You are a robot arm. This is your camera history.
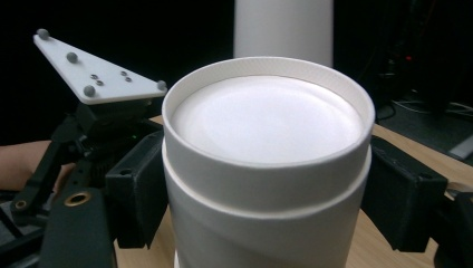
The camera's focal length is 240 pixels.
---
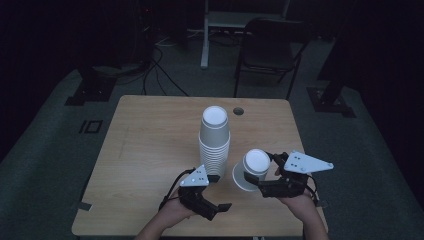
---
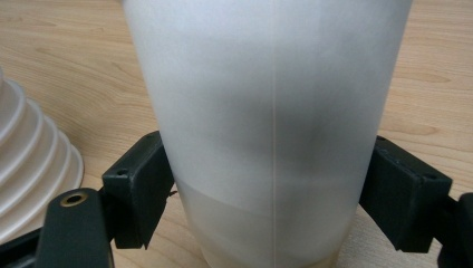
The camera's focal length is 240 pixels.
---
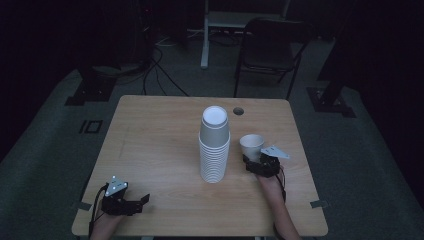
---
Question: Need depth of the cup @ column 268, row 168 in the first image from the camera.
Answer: The image puts the cup @ column 268, row 168 in the first image at a depth of 5.0 cm.

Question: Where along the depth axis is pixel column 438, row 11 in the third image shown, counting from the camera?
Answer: Relative to the camera, pixel column 438, row 11 in the third image shown sits at a depth of 25.2 cm.

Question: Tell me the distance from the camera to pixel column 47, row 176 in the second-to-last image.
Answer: Along the camera's viewing axis, pixel column 47, row 176 in the second-to-last image is 12.5 cm out.

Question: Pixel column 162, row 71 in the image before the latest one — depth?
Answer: Looking through the camera, pixel column 162, row 71 in the image before the latest one is about 5.5 cm away.

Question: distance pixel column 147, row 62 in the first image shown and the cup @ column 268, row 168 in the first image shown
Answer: The direct distance between pixel column 147, row 62 in the first image shown and the cup @ column 268, row 168 in the first image shown works out to 125.8 cm.

